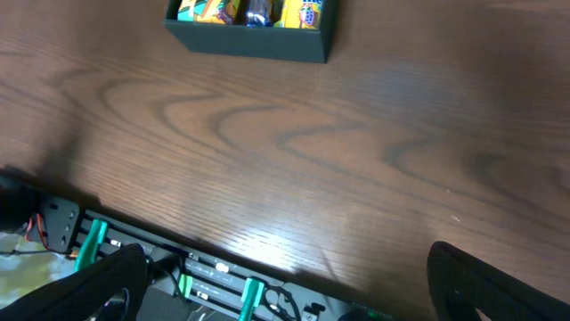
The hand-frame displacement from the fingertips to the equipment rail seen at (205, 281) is 4 in left, 9 in down and 8 in forward.
